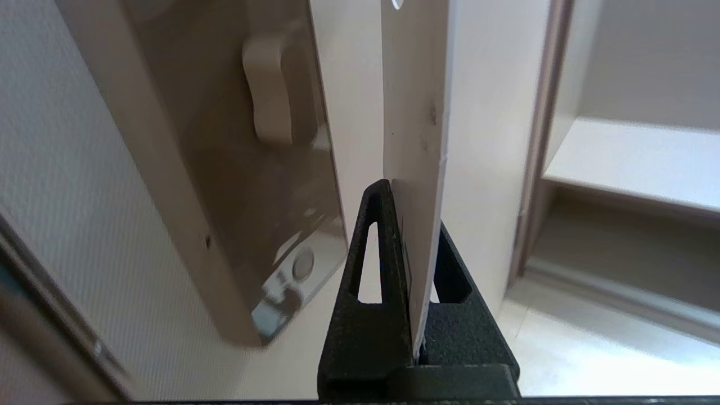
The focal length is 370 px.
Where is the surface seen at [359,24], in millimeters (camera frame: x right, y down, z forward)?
(-2, -143, 282)

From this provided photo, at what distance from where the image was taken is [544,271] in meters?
1.24

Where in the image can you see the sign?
[416, 113]

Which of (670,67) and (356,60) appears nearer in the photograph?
(356,60)

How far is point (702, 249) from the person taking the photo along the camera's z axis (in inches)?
49.78

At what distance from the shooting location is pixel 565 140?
118.1cm

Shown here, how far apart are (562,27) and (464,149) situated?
0.48m

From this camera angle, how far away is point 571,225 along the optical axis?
138.8 cm

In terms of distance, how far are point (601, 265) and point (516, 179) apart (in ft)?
2.05

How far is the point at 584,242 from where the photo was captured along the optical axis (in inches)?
52.13

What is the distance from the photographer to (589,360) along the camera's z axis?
104.4 cm

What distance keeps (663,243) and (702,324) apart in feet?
1.05

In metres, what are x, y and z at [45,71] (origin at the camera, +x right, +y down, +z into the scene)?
(-0.099, -0.043, 0.112)

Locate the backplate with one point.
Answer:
(225, 169)

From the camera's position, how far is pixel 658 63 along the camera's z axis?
1.10 metres

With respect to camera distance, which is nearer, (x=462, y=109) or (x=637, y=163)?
(x=462, y=109)

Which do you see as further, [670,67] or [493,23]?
[670,67]

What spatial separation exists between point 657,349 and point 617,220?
51.1 cm

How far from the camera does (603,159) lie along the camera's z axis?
3.624 feet
